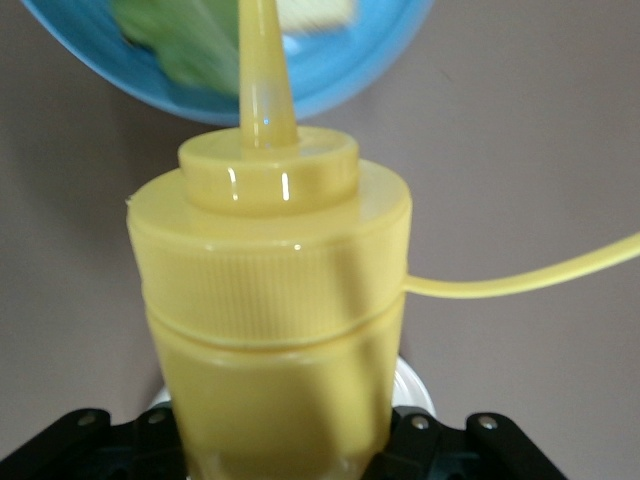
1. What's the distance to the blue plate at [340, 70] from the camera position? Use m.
About 0.196 meters.
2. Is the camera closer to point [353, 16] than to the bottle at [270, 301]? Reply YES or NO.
NO.
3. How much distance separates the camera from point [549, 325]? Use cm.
About 30.3 centimeters.
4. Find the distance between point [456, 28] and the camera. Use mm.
About 219 millimeters.
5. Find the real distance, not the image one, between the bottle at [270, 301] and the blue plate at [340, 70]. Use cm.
About 16.0 centimeters.
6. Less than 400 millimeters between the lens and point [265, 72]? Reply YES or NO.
YES.
